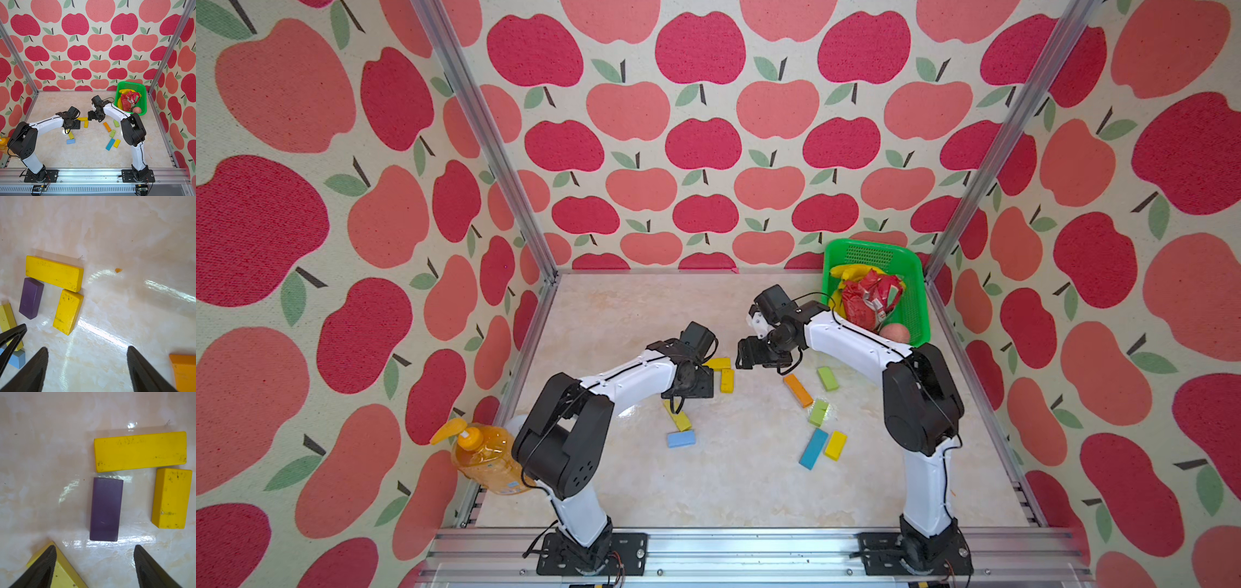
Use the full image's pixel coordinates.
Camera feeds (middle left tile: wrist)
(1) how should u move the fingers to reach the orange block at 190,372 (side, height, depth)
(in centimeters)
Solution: right 11.0, down 3.5, forward 0.6
